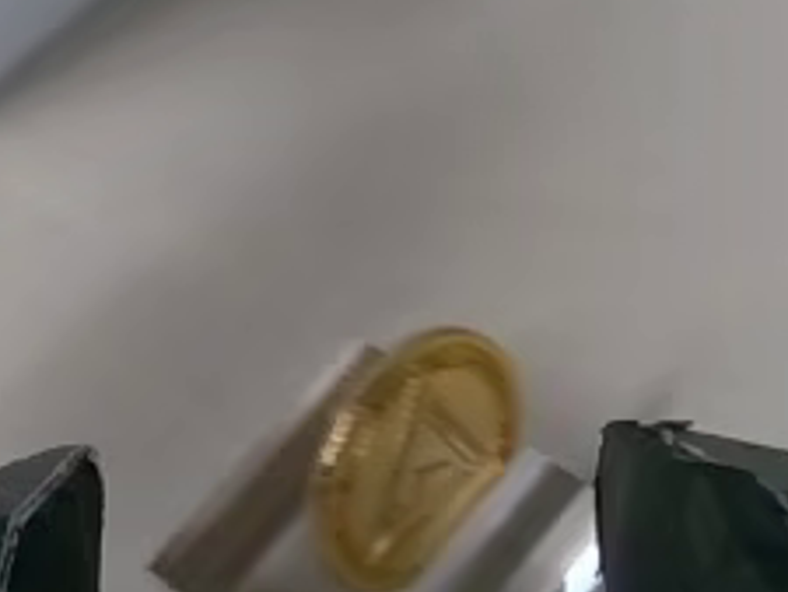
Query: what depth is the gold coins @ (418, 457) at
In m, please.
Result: The camera is 0.125 m from the gold coins @ (418, 457).
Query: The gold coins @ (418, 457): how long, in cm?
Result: About 2.5 cm, I think.
